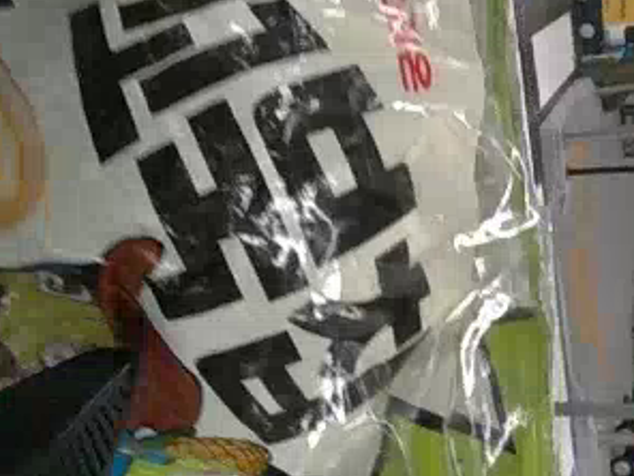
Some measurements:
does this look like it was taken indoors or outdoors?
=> indoors
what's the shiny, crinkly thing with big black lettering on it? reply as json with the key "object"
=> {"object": "plastic package"}
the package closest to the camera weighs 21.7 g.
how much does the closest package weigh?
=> 21.7 g
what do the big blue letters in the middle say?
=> the big letters are actually black, not blue, and i can't make out for sure what they say.
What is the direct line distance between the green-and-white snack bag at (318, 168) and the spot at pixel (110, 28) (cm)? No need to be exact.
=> About 5 centimetres.
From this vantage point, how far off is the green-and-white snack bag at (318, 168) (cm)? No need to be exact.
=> About 17 centimetres.
